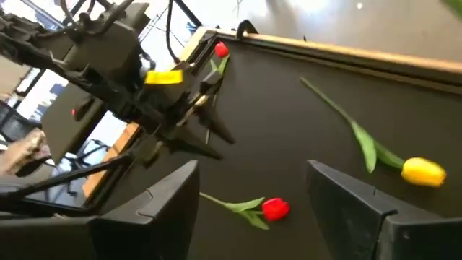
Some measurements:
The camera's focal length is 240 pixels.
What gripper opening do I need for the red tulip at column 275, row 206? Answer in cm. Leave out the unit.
4.8
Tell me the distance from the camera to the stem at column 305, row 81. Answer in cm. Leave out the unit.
53.4
